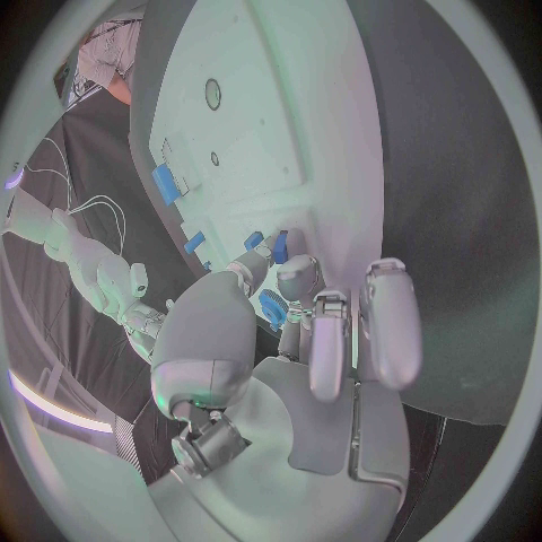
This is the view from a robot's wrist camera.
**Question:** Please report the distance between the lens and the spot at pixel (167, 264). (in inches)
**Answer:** 37.5 in

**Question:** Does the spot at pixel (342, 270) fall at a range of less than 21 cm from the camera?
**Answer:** yes

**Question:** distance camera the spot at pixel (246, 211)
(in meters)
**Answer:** 0.155 m

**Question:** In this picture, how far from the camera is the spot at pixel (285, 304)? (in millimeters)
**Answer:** 223 mm

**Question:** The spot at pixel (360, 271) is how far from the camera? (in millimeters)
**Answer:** 110 mm

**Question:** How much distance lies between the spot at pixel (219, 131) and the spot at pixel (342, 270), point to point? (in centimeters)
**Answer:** 14.3 cm

